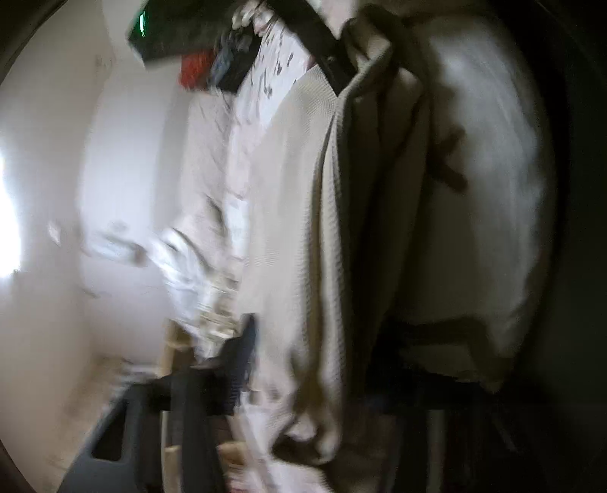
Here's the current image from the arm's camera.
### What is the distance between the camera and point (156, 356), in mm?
about 1268 millimetres

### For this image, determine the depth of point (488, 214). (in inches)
about 3.1 inches

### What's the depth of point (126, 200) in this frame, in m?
about 1.059 metres

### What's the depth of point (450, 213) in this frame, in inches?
about 3.8 inches

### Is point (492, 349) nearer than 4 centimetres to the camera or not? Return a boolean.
false

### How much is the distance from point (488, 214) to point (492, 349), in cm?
about 6.2 centimetres

